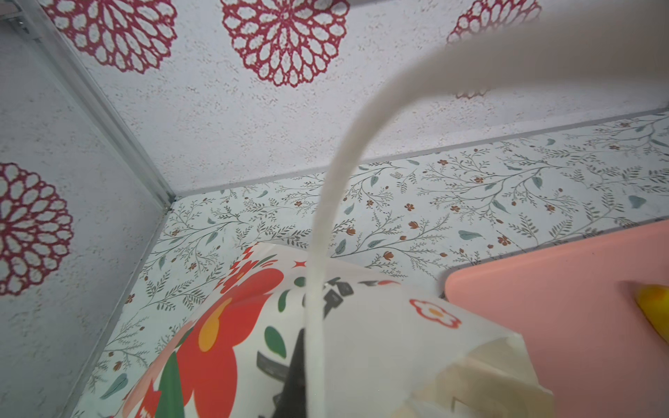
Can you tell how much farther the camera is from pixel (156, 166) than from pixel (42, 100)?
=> 18.5 cm
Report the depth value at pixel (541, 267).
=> 31.4 cm
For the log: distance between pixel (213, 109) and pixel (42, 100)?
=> 25.4 cm
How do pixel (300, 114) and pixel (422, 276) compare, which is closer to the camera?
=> pixel (422, 276)
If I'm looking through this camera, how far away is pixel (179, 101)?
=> 46.3 cm
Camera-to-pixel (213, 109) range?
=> 47.8 cm
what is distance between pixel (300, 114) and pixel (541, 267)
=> 46.1 cm
